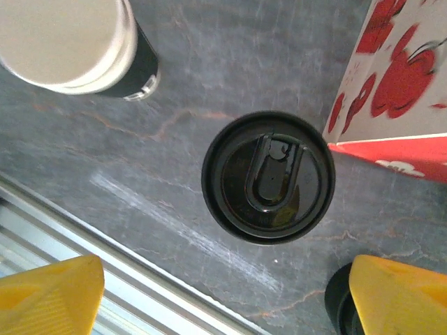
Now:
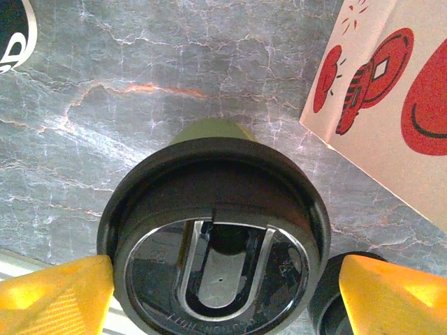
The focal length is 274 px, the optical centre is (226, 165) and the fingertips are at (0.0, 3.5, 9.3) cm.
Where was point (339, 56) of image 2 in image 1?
[343, 97]
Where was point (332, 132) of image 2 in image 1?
[339, 136]
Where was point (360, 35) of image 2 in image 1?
[354, 84]
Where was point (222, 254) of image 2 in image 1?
[274, 162]
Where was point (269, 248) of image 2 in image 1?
[300, 157]
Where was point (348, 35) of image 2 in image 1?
[348, 86]
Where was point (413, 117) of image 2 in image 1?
[376, 105]
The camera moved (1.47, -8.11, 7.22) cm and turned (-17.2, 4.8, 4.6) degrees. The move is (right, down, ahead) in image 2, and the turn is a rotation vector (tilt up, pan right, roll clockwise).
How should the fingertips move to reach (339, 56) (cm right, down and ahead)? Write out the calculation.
Same point in image 1: (343, 97)
Lens distortion: small
Without the rotation = (343, 97) rotated by (17.2, -4.8, -4.6) degrees = (321, -6)
Disparity in y = -6 - 56 = -62 px
Pixels from centre = -6 - 165 = -171 px
Depth = (focal length · move down - pixels from centre · move ahead) / disparity = (274 · (-8.11) - (-171) · 7.22) / (-62) = (-2222.14 - (-1234.62)) / (-62) = -987.52 / (-62) = 15.9 cm
Right of the camera = (x - centre x) · depth / focal length = (339 - 226) · 15.9 / 274 = 6.6 cm
Down from the camera = (y - centre y) · depth / focal length = (56 - 165) · 15.9 / 274 = -6.3 cm
Offset = (right, down, depth) - fingertips = (6.6, -6.3, 15.9) - (0.0, 3.5, 9.3) = (6.6, -9.8, 6.6) cm
Would the fingertips close on that exact spot? no
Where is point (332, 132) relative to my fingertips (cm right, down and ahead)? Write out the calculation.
Same point in image 1: (339, 136)
Lens distortion: small
Without the rotation = (339, 136) rotated by (17.2, -4.8, -4.6) degrees = (315, 41)
Disparity in y = 41 - 132 = -91 px
Pixels from centre = 41 - 165 = -124 px
Depth = (focal length · move down - pixels from centre · move ahead) / disparity = (274 · (-8.11) - (-124) · 7.22) / (-91) = (-2222.14 - (-895.28)) / (-91) = -1326.86 / (-91) = 14.6 cm
Right of the camera = (x - centre x) · depth / focal length = (332 - 226) · 14.6 / 274 = 5.6 cm
Down from the camera = (y - centre y) · depth / focal length = (132 - 165) · 14.6 / 274 = -1.8 cm
Offset = (right, down, depth) - fingertips = (5.6, -1.8, 14.6) - (0.0, 3.5, 9.3) = (5.6, -5.3, 5.3) cm
Would the fingertips close on that exact spot? no
